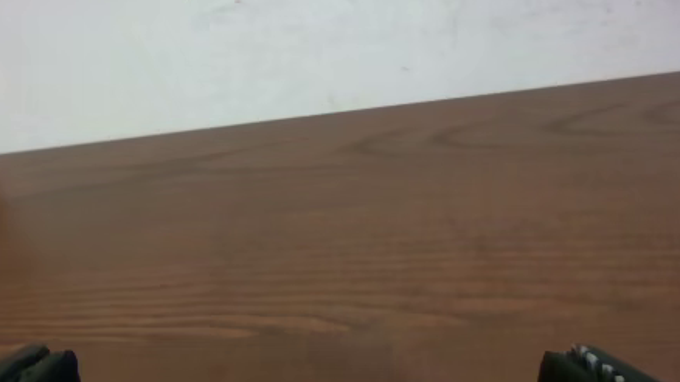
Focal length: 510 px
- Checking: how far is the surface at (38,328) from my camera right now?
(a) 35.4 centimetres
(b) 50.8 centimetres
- a
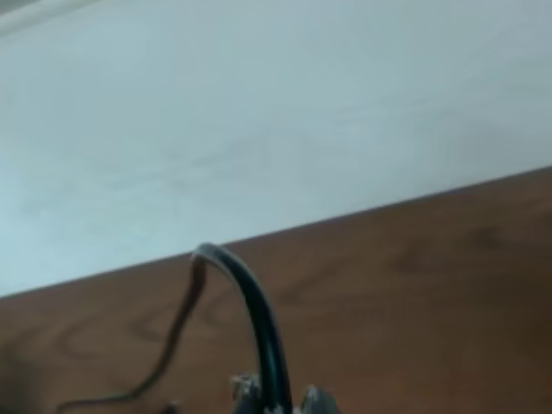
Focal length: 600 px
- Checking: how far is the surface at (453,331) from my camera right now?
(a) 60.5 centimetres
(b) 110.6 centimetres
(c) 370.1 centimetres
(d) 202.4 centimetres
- a
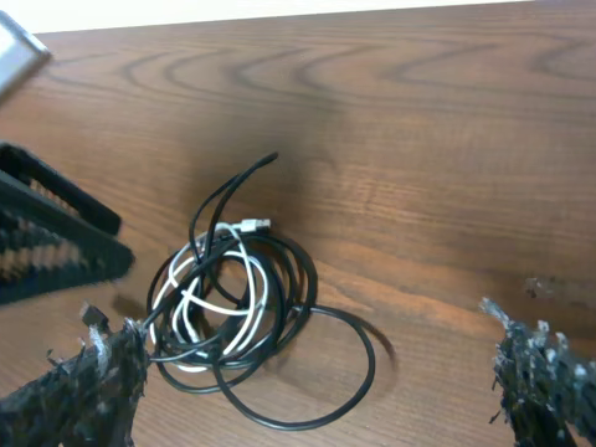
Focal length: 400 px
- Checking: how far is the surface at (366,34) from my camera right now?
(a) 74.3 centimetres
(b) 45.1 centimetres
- b
